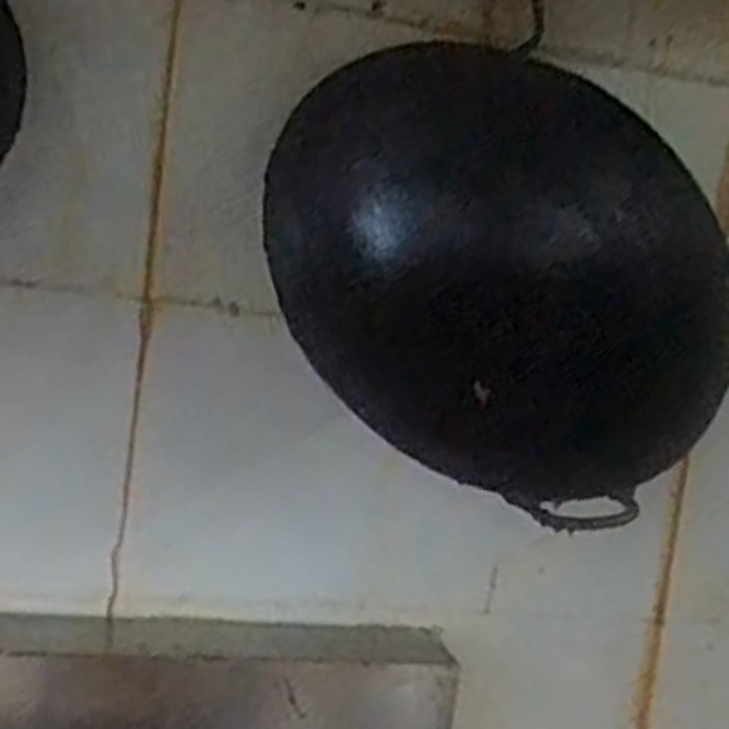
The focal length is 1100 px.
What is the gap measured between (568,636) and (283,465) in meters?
0.47

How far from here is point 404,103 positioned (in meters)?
1.16

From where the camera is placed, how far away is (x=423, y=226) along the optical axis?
1.18 metres

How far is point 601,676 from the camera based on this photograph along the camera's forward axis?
1.42m

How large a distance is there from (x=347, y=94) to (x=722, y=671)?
0.95m

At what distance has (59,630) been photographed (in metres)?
1.13

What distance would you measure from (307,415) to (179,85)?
354mm

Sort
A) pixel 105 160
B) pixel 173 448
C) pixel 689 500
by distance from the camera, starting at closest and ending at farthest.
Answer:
pixel 105 160 < pixel 173 448 < pixel 689 500

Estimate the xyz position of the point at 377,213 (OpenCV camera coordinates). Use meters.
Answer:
(0.014, -0.156, 1.144)

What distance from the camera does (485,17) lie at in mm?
1170

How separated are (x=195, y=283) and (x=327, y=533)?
0.31 metres

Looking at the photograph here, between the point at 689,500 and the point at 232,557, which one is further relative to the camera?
the point at 689,500

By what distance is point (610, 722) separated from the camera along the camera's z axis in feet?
4.72

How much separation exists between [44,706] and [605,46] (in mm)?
909

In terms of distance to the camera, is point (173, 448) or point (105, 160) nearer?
point (105, 160)

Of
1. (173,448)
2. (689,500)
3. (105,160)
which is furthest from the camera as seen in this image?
(689,500)

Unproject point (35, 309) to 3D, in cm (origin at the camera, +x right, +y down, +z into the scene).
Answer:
(-32.2, -5.4, 109.8)

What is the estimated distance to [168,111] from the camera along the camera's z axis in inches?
42.90

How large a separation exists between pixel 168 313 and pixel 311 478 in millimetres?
231

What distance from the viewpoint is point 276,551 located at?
4.025 feet

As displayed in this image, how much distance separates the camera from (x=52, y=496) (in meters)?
1.13

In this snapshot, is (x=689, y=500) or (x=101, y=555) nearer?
(x=101, y=555)

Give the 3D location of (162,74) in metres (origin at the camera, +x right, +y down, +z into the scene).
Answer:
(-0.194, -0.279, 1.077)
